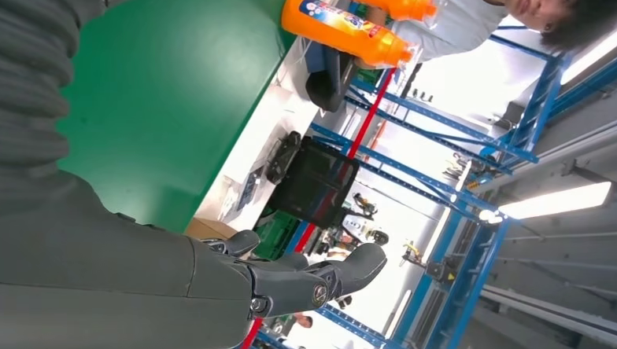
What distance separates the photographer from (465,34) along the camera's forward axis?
3.138 ft

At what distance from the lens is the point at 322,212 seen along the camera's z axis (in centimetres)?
200.2

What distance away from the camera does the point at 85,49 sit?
0.352 meters

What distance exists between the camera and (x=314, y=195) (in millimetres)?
2016

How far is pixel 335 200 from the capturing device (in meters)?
2.020

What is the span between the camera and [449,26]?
0.946 meters
